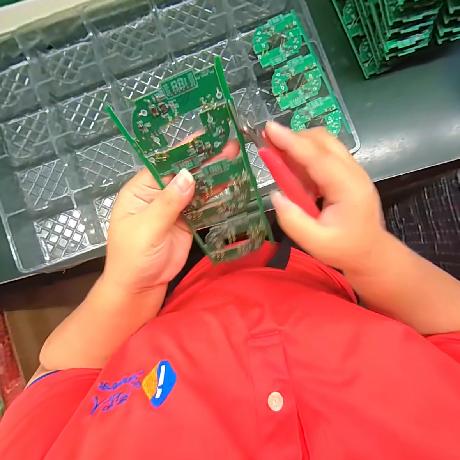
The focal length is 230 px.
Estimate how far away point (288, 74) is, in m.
0.280
